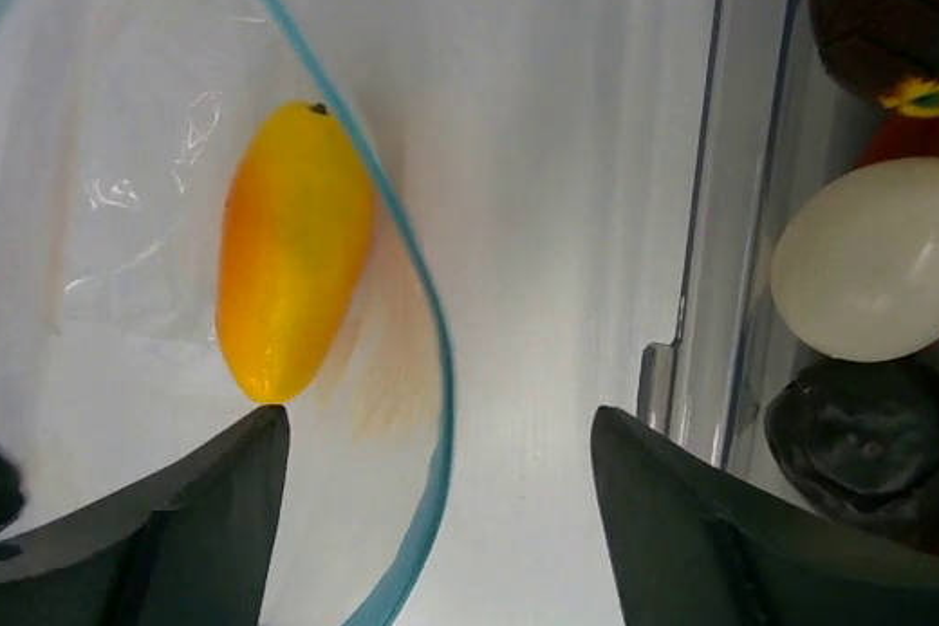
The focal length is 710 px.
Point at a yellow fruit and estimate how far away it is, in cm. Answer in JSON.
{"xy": [300, 204], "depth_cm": 25.8}
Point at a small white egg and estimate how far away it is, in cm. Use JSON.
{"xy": [882, 264], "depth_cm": 17.0}
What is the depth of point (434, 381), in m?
0.32
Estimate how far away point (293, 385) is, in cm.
28.7
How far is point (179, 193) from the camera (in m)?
0.36
